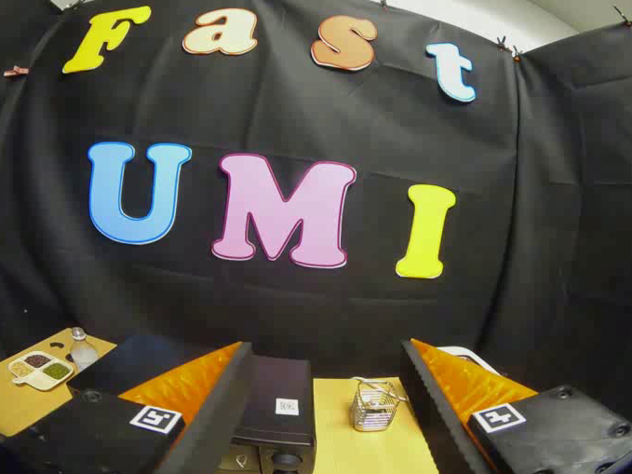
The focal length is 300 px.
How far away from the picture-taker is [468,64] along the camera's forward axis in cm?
81.7

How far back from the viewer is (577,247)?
2.278 feet

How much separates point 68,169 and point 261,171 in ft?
2.081

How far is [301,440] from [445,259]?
72.0 cm

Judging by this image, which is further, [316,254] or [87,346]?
[316,254]

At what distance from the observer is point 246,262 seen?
0.775 metres

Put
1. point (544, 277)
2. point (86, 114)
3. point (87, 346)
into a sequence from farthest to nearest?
point (544, 277) > point (86, 114) > point (87, 346)

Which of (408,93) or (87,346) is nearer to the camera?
(87,346)

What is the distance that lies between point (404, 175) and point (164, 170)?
66.2 cm

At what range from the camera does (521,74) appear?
83.3 cm

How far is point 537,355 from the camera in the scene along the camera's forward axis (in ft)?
2.440

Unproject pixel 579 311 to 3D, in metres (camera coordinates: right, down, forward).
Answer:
(0.809, 0.284, 0.651)

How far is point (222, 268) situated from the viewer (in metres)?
0.771

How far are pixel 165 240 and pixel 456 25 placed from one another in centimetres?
136.0

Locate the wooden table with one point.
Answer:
[365,460]

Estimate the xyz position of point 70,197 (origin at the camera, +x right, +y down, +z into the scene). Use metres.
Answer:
(-0.753, -0.121, 0.699)

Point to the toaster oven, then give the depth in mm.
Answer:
(272, 431), 283 mm

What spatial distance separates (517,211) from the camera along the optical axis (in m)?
0.849

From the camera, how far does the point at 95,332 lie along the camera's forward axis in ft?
2.413
